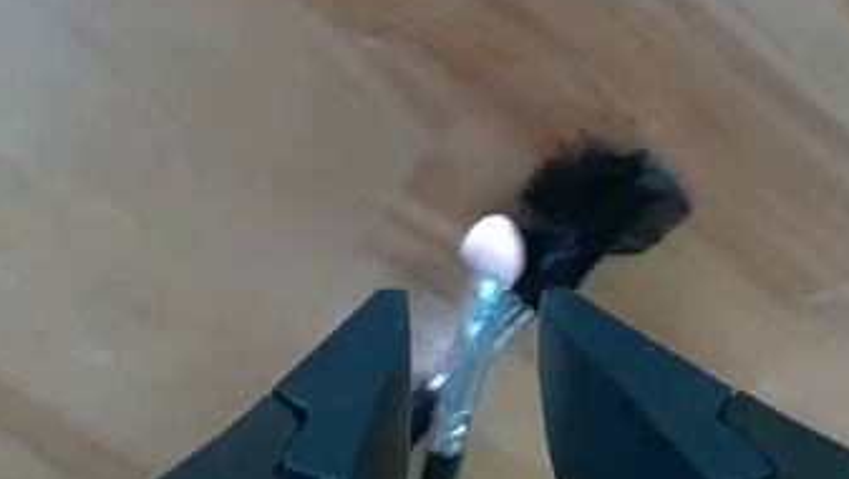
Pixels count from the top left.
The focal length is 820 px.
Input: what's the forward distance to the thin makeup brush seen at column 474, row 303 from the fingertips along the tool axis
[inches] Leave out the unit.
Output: 0.9
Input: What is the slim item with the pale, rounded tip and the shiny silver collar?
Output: A makeup sponge applicator
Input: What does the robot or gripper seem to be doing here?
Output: It seems to be reaching down to pick up brushes from a wooden surface.
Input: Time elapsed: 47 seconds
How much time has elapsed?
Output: 47 seconds
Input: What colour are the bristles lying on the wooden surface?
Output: Black
